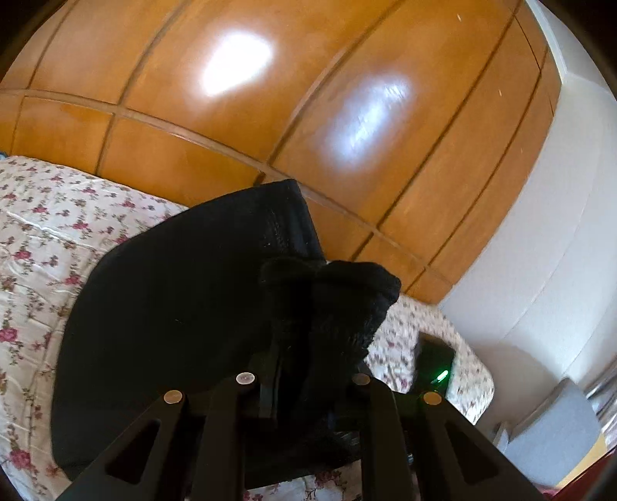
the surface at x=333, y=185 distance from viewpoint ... 22.7 inches.
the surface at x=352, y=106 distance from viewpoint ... 18.0 inches.
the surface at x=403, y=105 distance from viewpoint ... 18.6 inches.
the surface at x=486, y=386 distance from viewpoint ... 26.8 inches.
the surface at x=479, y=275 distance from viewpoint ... 40.9 inches.
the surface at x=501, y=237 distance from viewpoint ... 37.6 inches.
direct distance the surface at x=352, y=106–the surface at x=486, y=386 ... 43.6 inches.
